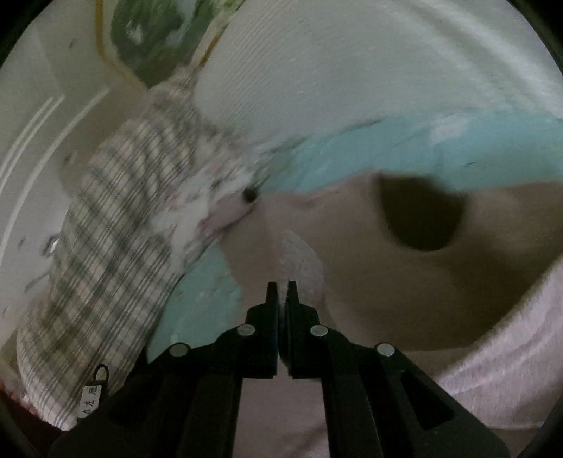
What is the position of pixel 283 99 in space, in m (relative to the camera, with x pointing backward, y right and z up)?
(-0.382, 0.009, 0.267)

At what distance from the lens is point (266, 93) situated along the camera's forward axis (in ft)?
1.28

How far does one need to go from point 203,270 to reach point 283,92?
429 millimetres

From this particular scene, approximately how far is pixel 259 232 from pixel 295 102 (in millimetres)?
268

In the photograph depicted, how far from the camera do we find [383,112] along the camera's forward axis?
11.25 inches

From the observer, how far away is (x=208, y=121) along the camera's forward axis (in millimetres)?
605

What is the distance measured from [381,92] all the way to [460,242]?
0.25 metres

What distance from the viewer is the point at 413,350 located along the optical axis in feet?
0.45

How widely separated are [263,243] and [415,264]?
26.0 cm

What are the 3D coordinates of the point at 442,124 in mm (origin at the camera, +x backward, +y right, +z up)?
(-213, 232, 150)

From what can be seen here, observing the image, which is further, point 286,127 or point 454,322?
point 286,127

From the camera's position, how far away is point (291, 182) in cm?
42.4

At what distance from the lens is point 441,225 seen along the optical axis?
7.01 inches

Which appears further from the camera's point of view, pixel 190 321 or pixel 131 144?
pixel 131 144

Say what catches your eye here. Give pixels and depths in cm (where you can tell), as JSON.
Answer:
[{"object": "plaid cloth", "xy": [105, 246], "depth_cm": 46.2}, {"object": "pale wall", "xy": [31, 105]}]

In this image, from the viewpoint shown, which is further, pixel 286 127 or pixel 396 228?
pixel 286 127

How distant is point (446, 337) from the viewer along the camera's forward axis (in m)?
0.12

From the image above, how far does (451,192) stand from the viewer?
182 mm
